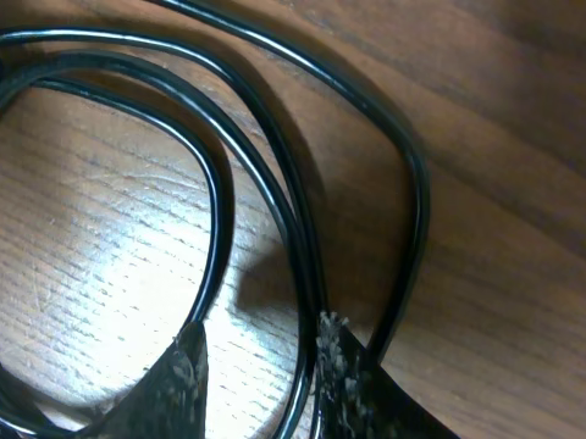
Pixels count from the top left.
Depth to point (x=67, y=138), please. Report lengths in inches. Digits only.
4.1
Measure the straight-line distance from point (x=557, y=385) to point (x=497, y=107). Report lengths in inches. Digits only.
2.8
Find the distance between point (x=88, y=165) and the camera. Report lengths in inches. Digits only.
4.2
